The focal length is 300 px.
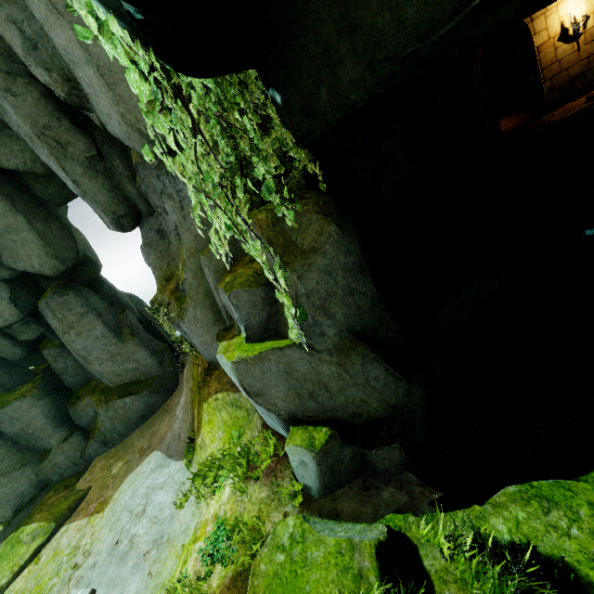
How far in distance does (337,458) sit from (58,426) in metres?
14.1

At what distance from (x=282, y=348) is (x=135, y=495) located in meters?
8.37

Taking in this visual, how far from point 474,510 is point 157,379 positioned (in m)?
13.1

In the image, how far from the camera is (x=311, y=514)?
16.6 feet

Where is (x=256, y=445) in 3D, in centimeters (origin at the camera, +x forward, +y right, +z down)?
(668, -91, 333)

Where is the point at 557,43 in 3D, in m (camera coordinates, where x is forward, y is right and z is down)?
(9.77, 8.56, -8.35)

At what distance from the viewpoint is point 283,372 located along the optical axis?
5371 millimetres

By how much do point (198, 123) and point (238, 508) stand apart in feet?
21.2

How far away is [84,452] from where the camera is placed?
42.2ft

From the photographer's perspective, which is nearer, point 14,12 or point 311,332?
point 311,332

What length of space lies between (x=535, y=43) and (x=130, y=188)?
13922mm

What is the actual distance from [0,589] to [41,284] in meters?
10.7

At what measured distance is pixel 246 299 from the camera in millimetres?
5355

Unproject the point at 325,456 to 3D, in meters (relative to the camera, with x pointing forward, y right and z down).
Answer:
(4.96, 0.47, 2.66)

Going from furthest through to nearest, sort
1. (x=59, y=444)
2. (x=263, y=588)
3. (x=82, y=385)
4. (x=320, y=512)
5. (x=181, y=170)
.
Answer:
(x=82, y=385), (x=59, y=444), (x=320, y=512), (x=263, y=588), (x=181, y=170)

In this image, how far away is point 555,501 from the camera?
3830 mm

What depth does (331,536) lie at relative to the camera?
14.2 ft

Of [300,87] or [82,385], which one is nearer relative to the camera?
[300,87]

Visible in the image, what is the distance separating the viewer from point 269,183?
4121 millimetres

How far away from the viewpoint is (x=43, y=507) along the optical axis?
11422 mm

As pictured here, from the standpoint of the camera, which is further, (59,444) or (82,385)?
(82,385)

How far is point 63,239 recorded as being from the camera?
482 inches

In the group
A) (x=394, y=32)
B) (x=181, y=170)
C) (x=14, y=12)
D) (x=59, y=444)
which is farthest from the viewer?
(x=59, y=444)
